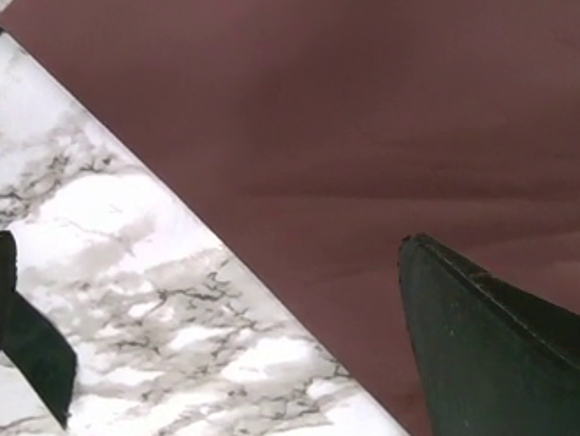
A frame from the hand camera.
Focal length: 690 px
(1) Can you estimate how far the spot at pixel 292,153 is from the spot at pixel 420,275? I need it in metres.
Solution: 0.150 m
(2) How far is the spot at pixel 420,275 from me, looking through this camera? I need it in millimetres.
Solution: 139 mm
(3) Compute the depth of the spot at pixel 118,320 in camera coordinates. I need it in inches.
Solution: 12.4 in
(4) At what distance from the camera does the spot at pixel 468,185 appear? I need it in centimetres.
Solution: 28.6 cm
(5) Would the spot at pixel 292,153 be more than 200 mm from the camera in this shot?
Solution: yes
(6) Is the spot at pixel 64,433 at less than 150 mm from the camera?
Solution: no
